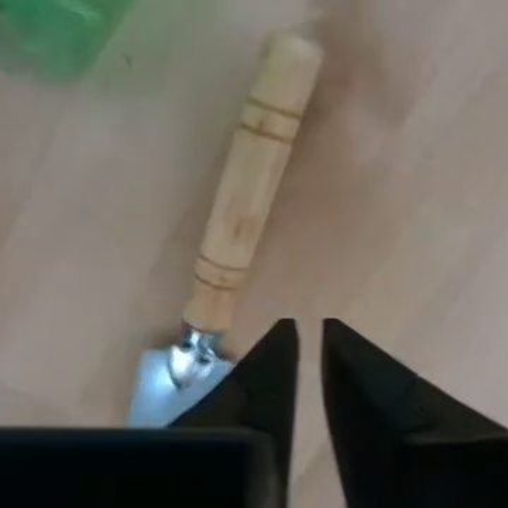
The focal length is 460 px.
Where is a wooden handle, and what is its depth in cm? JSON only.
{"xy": [292, 57], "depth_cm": 12.7}
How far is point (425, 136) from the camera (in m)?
0.154
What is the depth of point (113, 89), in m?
0.140
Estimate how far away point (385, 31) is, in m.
0.143
